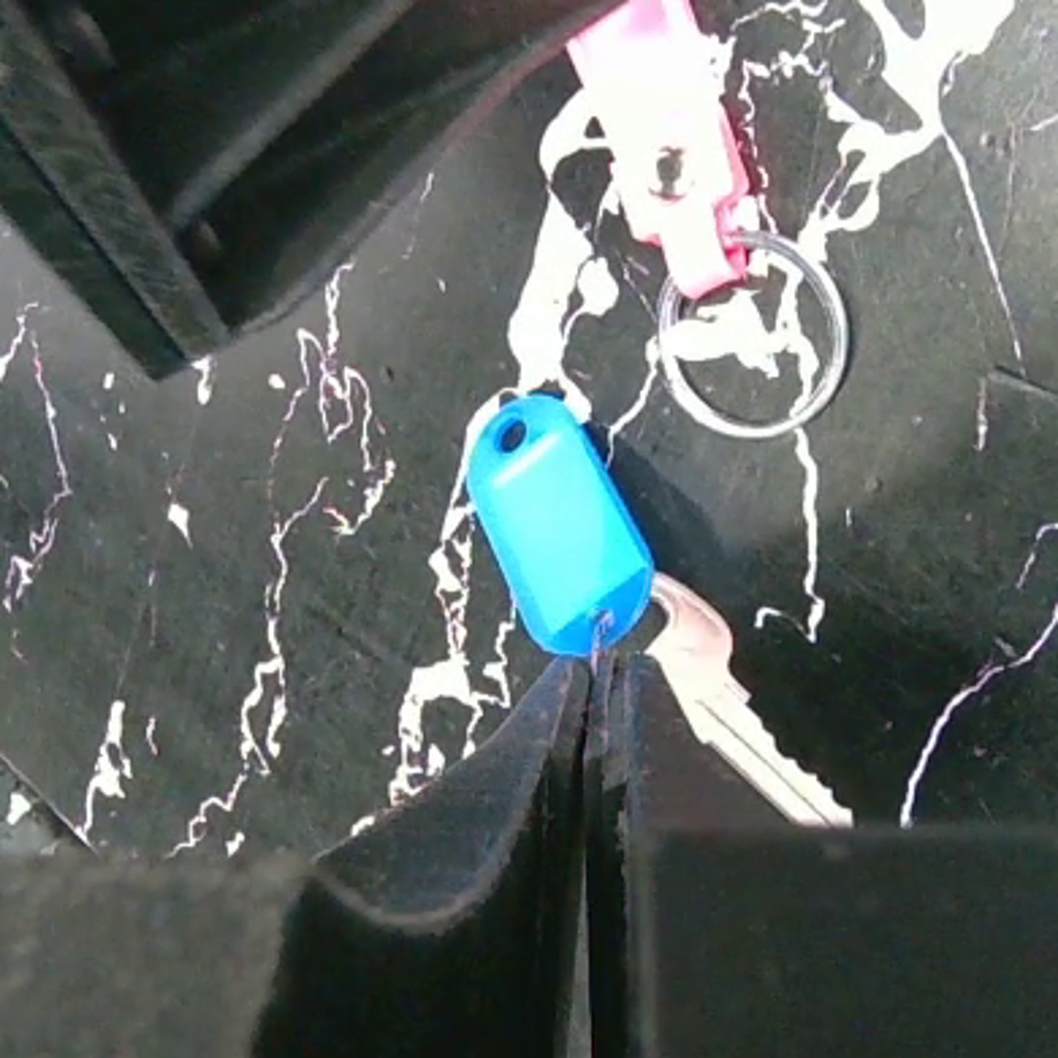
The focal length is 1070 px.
The estimated width of the blue-headed key is 23 mm.
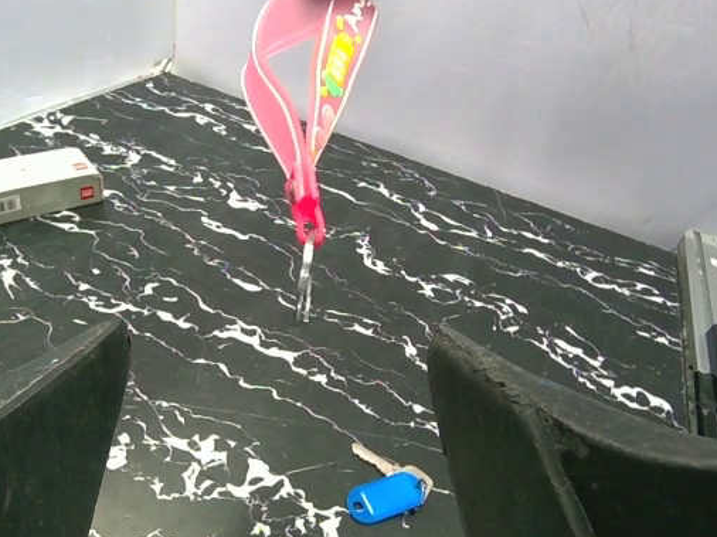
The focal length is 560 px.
The estimated width of the blue key is 21 mm.
